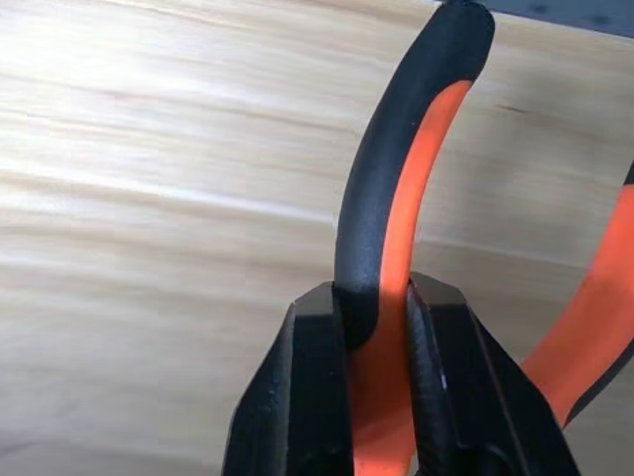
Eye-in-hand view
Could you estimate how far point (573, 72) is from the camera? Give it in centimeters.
The depth is 19.6 centimeters.
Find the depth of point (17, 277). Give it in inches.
Somewhere near 6.4 inches.
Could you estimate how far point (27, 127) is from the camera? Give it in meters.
The depth is 0.177 meters.
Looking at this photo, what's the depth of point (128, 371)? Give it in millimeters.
156 millimeters or so.
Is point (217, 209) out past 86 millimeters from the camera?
Yep
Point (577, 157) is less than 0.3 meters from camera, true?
Yep
